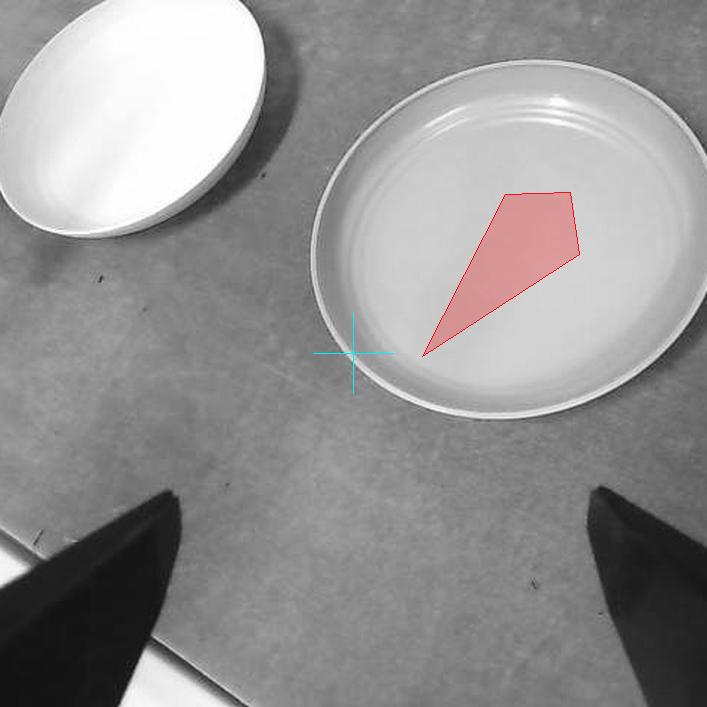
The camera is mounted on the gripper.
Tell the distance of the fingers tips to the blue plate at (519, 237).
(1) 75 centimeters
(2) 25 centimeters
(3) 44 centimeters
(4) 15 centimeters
2
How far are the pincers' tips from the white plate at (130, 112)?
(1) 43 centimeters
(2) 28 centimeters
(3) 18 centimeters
1
